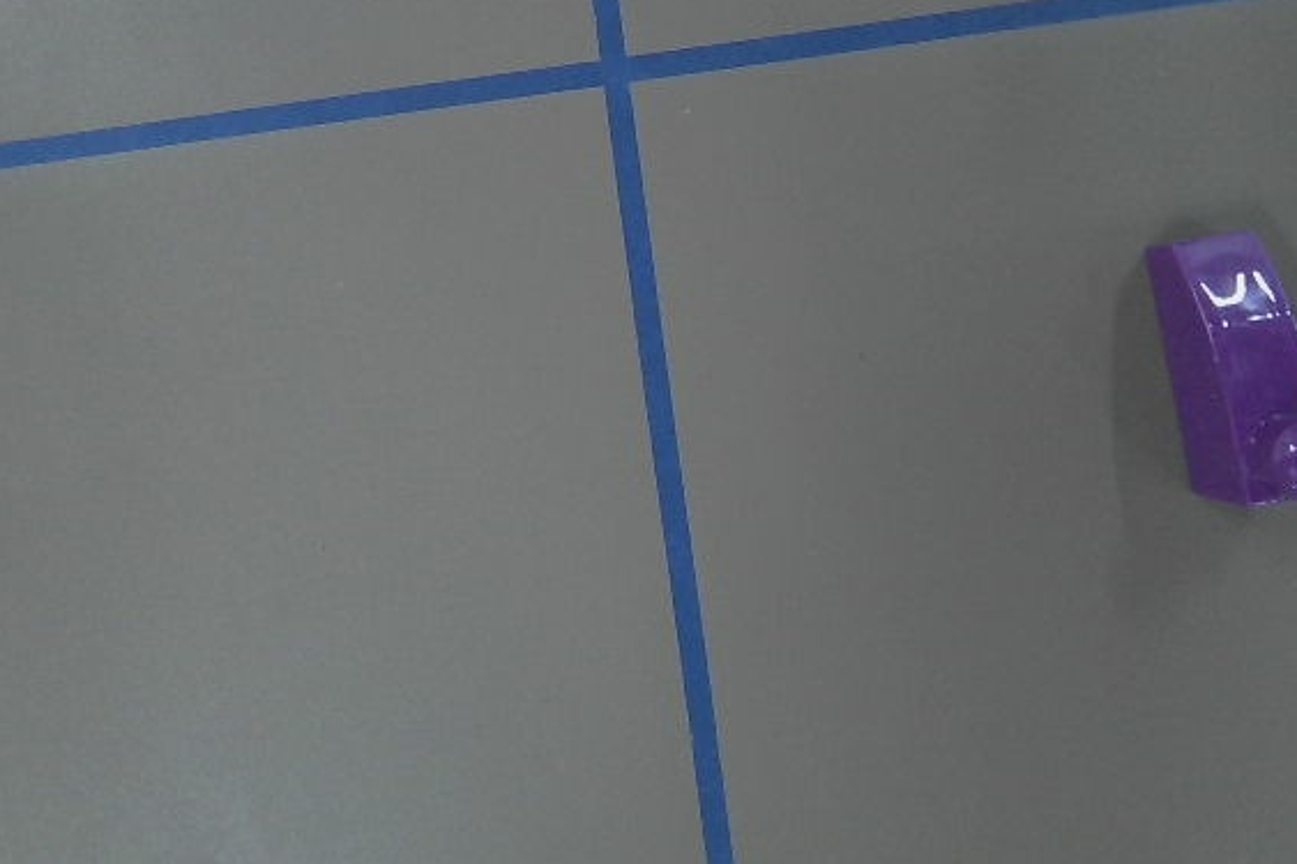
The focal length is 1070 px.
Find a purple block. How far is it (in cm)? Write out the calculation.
Location: (1256, 441)
Opposite edges: (1223, 235), (1276, 502)
Size in the image = √((1276 - 1223)² + (502 - 235)²) = 272 px
Real size ≈ 9.5 cm
Distance = focal length × real size / size in the image = 1070 × 9.5 / 272 = 37.4 cm
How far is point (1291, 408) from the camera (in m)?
0.367
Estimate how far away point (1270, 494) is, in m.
0.362
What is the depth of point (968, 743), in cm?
40.6
